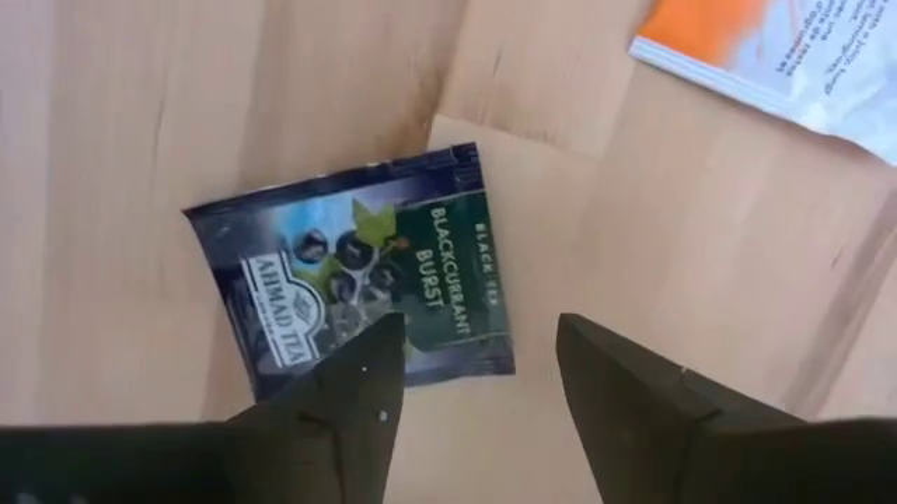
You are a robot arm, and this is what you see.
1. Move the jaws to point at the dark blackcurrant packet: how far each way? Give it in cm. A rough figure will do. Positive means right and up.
-4, 2
